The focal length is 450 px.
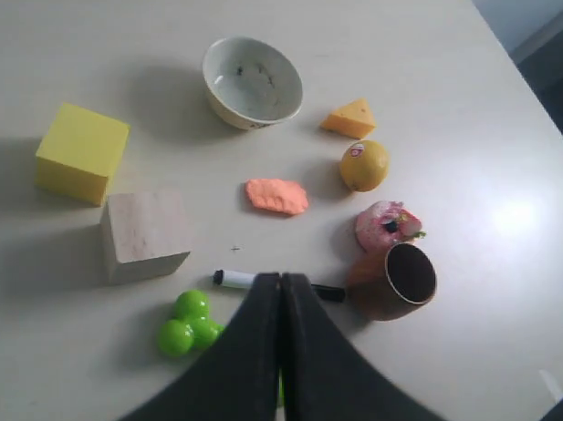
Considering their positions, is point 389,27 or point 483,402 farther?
point 389,27

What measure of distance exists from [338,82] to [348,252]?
0.266 metres

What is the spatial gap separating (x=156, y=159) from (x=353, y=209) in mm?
245

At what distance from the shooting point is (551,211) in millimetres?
737

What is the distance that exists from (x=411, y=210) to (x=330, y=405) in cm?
56.7

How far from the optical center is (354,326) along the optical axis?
0.496 m

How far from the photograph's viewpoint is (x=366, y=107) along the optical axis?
60.1 cm

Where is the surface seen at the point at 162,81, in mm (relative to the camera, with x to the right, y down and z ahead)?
(-139, -151, 520)

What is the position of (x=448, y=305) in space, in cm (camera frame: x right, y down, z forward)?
(20.5, 11.7, 56.4)

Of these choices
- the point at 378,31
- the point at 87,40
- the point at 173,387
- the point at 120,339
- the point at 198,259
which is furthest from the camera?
the point at 378,31

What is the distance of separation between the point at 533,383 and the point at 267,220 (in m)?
0.388

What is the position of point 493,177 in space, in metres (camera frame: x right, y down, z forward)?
(0.332, -0.053, 0.710)

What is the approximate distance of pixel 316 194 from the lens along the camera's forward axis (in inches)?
21.53

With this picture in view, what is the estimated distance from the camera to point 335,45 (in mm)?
683

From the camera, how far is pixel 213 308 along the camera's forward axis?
43.7cm

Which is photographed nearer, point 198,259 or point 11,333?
point 11,333

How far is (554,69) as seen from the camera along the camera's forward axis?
1862mm

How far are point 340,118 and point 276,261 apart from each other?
0.215 metres

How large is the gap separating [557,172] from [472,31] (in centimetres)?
31.9

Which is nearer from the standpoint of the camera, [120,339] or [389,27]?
[120,339]

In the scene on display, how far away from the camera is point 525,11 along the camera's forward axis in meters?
1.548

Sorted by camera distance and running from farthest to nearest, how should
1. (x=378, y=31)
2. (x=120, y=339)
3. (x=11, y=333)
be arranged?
(x=378, y=31)
(x=120, y=339)
(x=11, y=333)

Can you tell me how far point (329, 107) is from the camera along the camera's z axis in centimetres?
62.1
